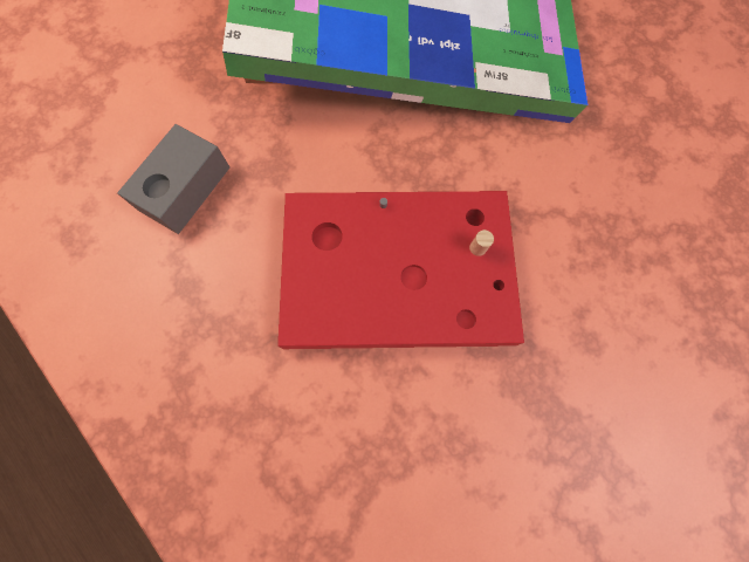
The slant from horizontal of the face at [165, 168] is 1 deg.
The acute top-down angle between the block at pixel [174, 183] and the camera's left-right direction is 60 deg.
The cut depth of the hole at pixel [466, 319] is 0.5 cm.
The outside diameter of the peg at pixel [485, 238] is 1.1 cm.
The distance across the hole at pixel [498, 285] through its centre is 0.8 cm.
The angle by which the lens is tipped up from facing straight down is 16 deg.
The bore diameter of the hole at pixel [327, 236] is 2.1 cm.
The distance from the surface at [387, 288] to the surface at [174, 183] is 15.9 cm.
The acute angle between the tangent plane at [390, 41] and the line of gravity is 80 deg.
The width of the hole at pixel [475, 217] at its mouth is 1.3 cm.
